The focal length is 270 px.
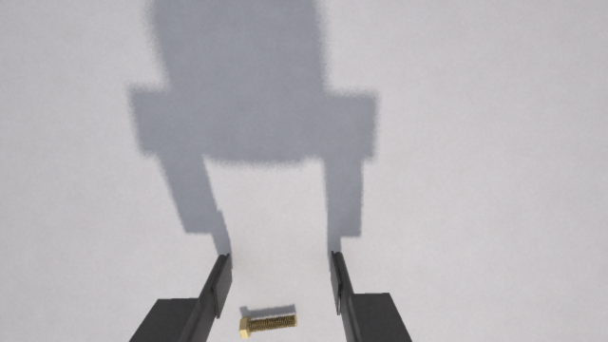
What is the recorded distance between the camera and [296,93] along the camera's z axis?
4.63 inches

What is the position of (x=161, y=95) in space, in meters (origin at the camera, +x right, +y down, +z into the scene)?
(-0.063, -0.033, 0.119)

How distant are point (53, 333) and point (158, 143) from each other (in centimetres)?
13.2

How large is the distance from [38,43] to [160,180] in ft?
0.245

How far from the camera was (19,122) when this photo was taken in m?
0.122

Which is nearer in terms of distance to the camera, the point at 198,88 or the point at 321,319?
the point at 198,88

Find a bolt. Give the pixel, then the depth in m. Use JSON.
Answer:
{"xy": [265, 324], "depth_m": 0.141}

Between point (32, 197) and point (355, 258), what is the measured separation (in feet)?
0.533

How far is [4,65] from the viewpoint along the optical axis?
0.381ft

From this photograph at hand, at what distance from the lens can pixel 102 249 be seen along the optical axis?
13.8cm

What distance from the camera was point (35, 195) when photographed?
13.1 centimetres

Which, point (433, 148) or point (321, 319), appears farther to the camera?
point (321, 319)

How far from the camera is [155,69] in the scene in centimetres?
11.6

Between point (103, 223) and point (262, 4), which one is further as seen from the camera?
point (103, 223)

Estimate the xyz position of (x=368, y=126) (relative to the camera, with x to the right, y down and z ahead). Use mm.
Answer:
(29, -20, 121)

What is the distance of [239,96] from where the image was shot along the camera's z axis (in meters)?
0.118

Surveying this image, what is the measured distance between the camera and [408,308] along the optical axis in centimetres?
14.5

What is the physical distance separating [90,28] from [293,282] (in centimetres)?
14.8
